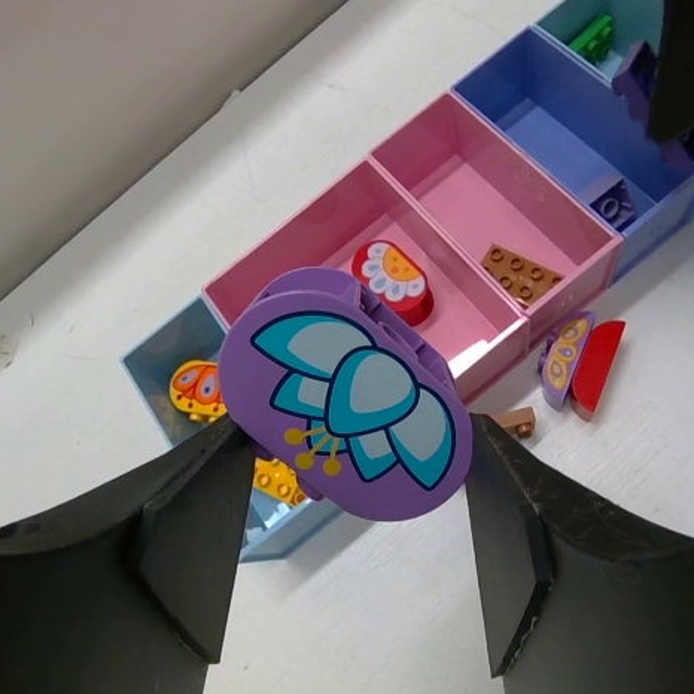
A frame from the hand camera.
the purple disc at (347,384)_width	4.4 centimeters
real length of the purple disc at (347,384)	6.3 centimeters
